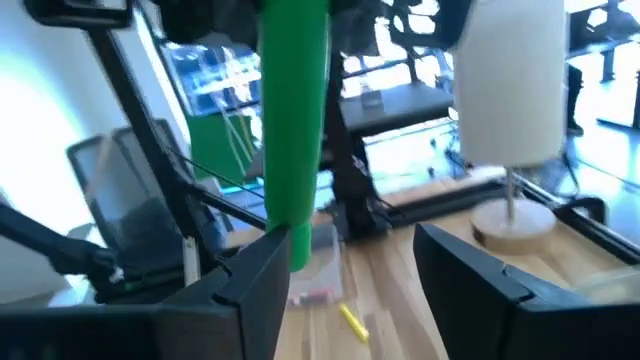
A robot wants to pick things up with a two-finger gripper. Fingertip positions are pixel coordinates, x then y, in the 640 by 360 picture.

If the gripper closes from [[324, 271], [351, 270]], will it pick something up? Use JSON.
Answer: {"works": true}

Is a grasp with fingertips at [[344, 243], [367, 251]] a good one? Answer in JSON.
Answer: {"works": false, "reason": "finger_hits_object"}

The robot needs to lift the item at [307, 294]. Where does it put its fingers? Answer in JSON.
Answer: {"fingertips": [[327, 258], [352, 267]]}

